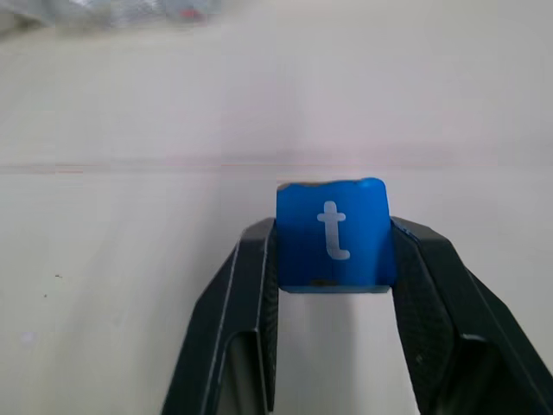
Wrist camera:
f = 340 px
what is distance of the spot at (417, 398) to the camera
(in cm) About 7.2 centimeters from the camera.
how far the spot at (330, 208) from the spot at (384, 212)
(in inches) I get 0.6 inches.
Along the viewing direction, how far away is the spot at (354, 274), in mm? 87 millimeters.
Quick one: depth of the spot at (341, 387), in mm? Roughly 101 millimeters.
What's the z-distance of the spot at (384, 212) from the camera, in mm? Maybe 91 millimeters.
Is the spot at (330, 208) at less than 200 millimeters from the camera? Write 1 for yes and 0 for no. 1
